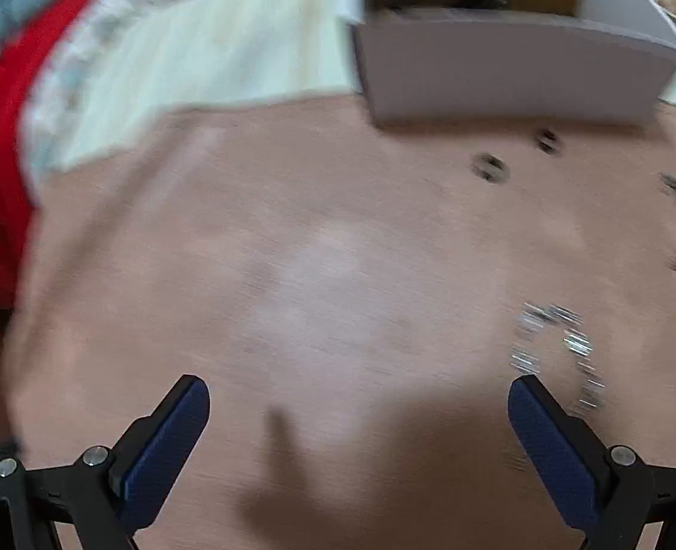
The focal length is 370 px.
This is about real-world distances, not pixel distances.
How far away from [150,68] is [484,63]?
273 millimetres

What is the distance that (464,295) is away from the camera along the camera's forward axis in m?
0.156

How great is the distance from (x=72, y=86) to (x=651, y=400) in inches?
19.76

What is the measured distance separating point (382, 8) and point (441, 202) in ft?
0.532

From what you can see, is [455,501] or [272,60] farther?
[272,60]

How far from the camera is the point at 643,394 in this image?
0.407 feet

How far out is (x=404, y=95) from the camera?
16.1 cm

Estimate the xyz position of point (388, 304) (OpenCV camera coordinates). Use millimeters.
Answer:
(22, 13, 162)

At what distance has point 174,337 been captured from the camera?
17.6cm

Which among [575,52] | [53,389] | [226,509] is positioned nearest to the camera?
[575,52]

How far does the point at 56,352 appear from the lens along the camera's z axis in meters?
0.189

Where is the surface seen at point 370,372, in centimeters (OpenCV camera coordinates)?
(1.4, 4.2, 15.5)

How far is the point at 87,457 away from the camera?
6.4 cm

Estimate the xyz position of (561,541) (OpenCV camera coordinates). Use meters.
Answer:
(0.101, 0.125, 0.113)

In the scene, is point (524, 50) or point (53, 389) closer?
point (524, 50)

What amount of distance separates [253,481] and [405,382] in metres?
0.085

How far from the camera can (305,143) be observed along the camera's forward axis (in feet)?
0.638

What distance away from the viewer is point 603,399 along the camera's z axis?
5.09 inches

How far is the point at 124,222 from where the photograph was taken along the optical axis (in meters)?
0.200

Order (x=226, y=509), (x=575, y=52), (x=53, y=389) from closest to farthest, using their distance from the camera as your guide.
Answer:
1. (x=575, y=52)
2. (x=226, y=509)
3. (x=53, y=389)

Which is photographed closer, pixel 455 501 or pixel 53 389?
pixel 455 501

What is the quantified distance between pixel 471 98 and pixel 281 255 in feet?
0.405

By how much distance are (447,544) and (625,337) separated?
0.418ft
